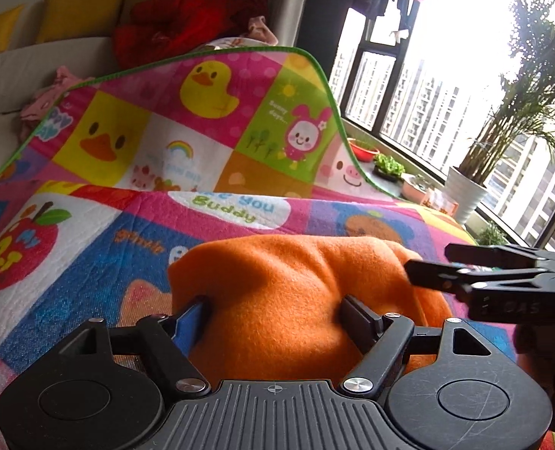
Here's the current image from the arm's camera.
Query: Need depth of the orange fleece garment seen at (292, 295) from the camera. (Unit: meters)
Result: 0.120
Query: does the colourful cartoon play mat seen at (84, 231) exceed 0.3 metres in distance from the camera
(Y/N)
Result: N
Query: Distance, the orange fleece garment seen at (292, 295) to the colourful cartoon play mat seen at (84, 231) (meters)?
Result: 0.224
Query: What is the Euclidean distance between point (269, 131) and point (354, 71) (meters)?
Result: 3.024
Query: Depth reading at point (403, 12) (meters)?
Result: 1.945
